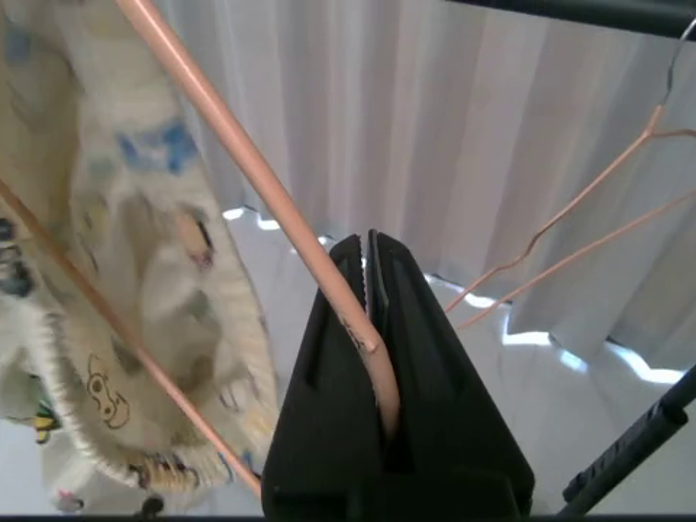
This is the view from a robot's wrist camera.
Question: the depth at the surface at <614, 384>?
A. 133.1cm
B. 65.2cm
Answer: A. 133.1cm

Question: Can you tell how far the surface at <350, 28> is from the camera?
A. 102.4cm
B. 51.5cm
C. 404.9cm
D. 203.6cm
Answer: A. 102.4cm

Question: How far is the surface at <473, 190> from me, looking through this camera?
A. 117.3cm
B. 75.5cm
C. 31.3cm
D. 48.6cm
Answer: A. 117.3cm

Question: What depth would a depth sensor at the camera report for the surface at <363, 212>?
A. 546.9cm
B. 283.4cm
C. 76.1cm
D. 146.9cm
Answer: D. 146.9cm

Question: What's the depth to the surface at <603, 92>?
A. 86.4cm
B. 172.7cm
Answer: A. 86.4cm

Question: Tell me which of the surface at <340, 92> and the surface at <392, 208> sits nearer to the lens.
A. the surface at <392, 208>
B. the surface at <340, 92>
Answer: B. the surface at <340, 92>

